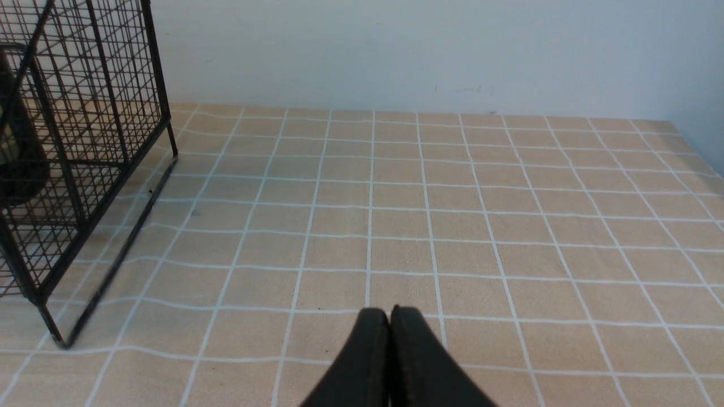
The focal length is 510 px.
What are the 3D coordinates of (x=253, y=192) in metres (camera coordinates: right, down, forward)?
(-0.102, -0.017, 0.436)

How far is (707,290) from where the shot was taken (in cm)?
35.6

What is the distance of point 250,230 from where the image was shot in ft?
1.29

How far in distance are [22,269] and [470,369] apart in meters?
0.25

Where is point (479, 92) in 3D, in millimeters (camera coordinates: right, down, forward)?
(115, -129, 554)

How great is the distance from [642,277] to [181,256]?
0.33 meters

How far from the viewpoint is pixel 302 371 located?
11.54 inches

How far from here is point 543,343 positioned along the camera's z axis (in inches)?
12.40

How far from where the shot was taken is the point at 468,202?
17.07 inches

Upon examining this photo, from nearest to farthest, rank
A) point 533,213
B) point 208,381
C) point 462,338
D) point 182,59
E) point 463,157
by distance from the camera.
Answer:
point 208,381 → point 462,338 → point 533,213 → point 463,157 → point 182,59

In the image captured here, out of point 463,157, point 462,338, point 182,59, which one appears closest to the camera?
point 462,338

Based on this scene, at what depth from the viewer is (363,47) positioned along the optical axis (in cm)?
52.8

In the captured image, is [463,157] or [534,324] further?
[463,157]

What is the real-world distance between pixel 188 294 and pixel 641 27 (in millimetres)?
484

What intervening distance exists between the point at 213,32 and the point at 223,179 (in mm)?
173

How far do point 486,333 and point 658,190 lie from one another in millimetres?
244

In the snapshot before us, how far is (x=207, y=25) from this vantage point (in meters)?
0.52

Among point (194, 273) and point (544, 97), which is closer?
point (194, 273)

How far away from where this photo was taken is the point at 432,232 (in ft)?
1.31

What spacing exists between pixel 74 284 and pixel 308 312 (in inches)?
6.20

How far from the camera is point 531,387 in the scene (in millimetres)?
290

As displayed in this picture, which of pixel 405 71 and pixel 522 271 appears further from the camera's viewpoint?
pixel 405 71

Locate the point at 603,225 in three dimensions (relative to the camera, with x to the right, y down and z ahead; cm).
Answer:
(18.5, 1.0, 41.2)
